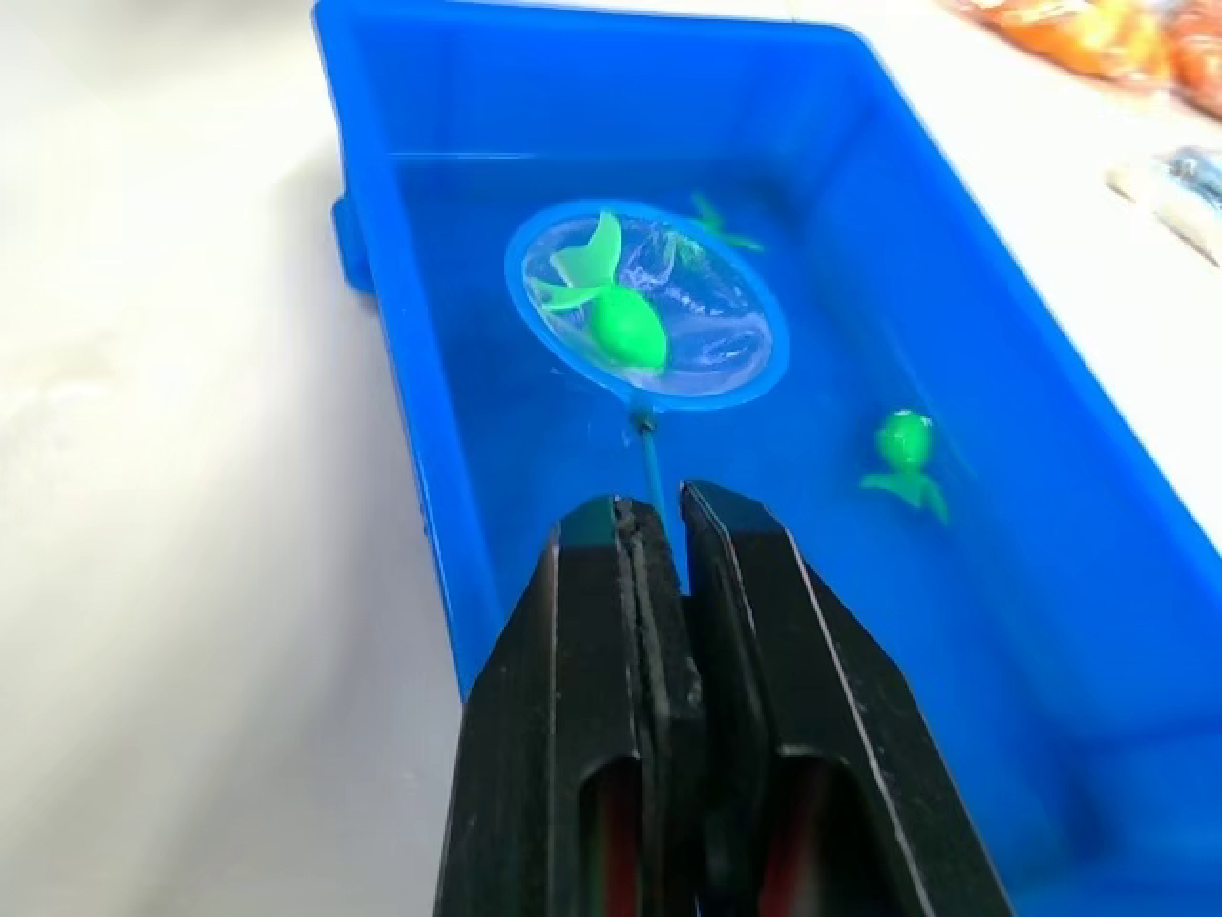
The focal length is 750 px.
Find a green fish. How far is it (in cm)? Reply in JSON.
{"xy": [905, 438], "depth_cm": 24.2}
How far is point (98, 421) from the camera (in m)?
0.20
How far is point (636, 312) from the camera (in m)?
0.18
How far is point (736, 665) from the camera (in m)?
0.06
